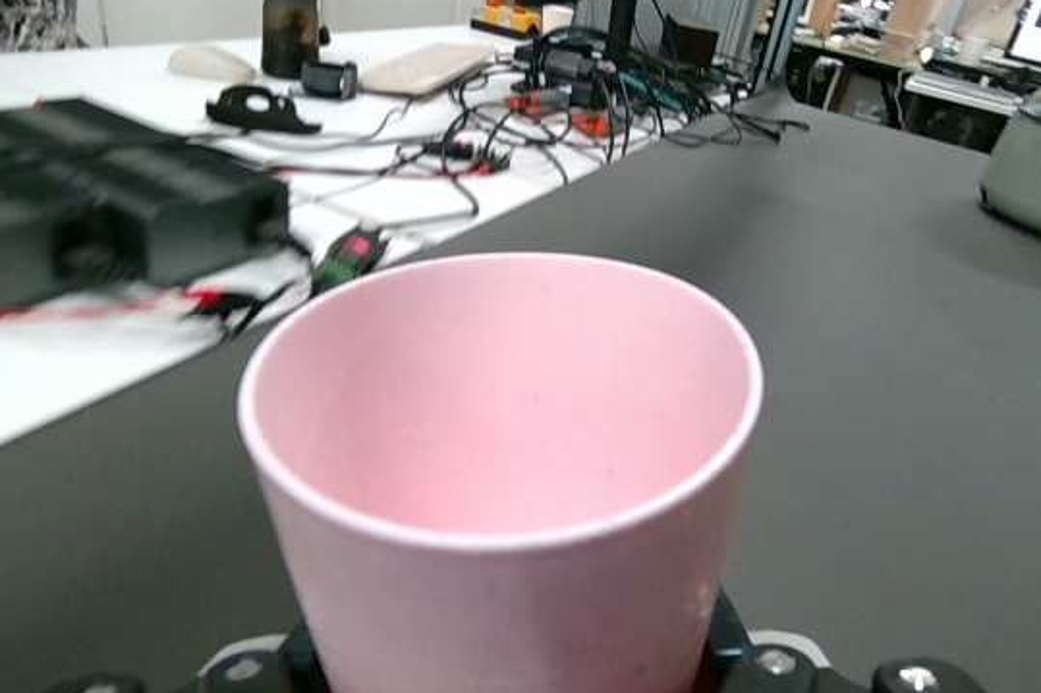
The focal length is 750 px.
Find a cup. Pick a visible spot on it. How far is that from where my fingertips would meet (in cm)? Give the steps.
Where the fingertips would meet: pixel (530, 621), depth ~ 16.4 cm
Cup: pixel (505, 485), depth ~ 14.6 cm
Ahead = object depth - fingertip depth = 14.6 - 16.4 = -1.8 cm
Right of the fingertips ~ -0.4 cm
Down from the fingertips ~ -3.4 cm
Total distance = sqrt(ahead**2 + right**2 + down**2) = sqrt((-1.8)**2 + (-0.4)**2 + (-3.4)**2) = 3.9 cm
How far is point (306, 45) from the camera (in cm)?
103.5
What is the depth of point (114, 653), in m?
0.270
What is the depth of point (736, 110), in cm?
133.3
